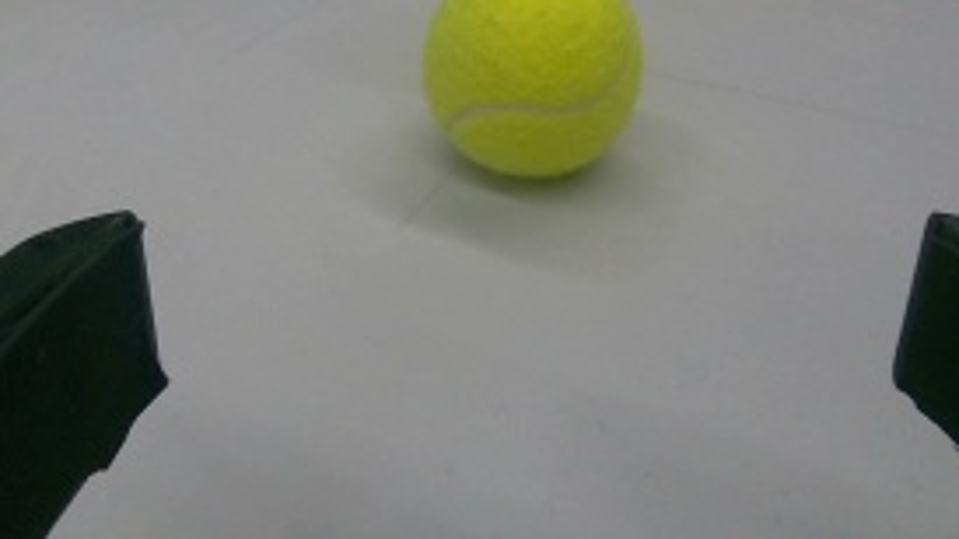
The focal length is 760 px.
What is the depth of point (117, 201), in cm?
23.0
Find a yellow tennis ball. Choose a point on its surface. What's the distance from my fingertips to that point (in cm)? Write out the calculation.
Where the fingertips would meet: pixel (520, 275), depth ~ 11.2 cm
Yellow tennis ball: pixel (530, 40), depth ~ 20.0 cm
Forward = object depth - fingertip depth = 20.0 - 11.2 = 8.8 cm
Right of the fingertips ~ 1.0 cm
Down from the fingertips ~ -5.5 cm
Total distance = sqrt(forward**2 + right**2 + down**2) = sqrt(8.8**2 + 1.0**2 + (-5.5)**2) = 10.4 cm
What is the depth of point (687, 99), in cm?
28.8
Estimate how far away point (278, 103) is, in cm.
28.0
